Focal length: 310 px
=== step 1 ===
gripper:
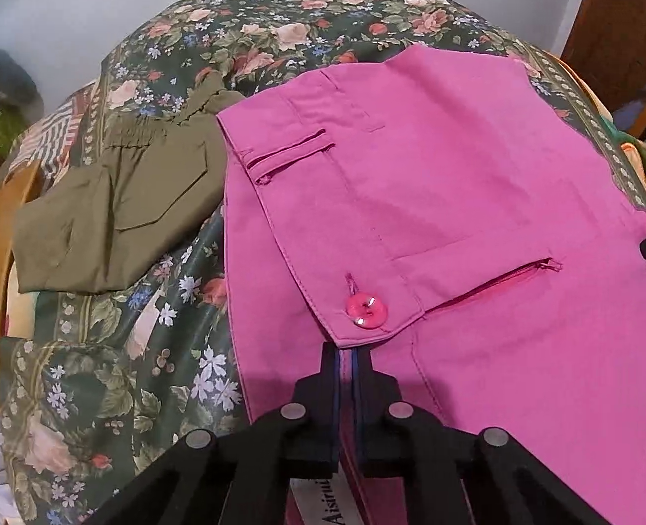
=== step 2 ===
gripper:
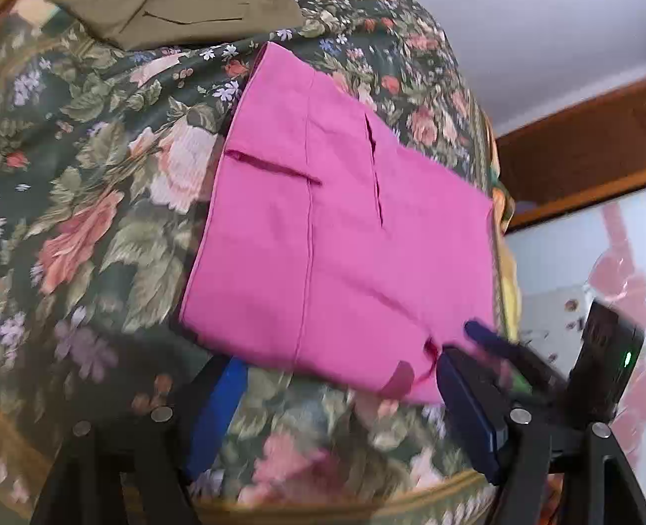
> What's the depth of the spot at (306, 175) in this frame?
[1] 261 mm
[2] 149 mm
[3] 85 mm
[2] 149 mm
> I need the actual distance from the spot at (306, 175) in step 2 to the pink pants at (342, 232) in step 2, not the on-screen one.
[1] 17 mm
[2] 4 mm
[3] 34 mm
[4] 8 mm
[3] 34 mm
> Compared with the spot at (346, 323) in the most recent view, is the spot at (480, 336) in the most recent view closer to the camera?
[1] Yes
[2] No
[2] No
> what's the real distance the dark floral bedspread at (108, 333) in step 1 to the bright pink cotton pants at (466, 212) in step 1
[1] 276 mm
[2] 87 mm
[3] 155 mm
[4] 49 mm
[1] 276 mm
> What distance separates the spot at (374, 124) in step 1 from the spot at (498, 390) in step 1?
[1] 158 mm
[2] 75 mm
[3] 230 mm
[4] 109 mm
[1] 158 mm
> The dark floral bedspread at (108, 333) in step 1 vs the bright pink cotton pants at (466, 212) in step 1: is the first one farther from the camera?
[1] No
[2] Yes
[2] Yes
